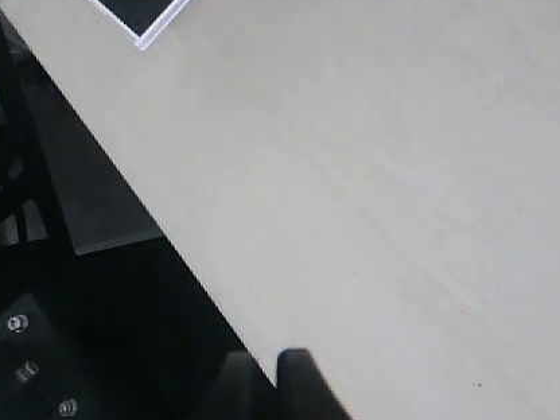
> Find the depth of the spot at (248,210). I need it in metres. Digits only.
0.349
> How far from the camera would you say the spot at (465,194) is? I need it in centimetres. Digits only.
31.8
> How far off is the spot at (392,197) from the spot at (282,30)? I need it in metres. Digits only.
0.113
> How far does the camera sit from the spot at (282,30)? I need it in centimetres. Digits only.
36.4
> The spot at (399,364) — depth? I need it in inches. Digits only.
12.2
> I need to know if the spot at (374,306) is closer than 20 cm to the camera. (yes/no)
No.
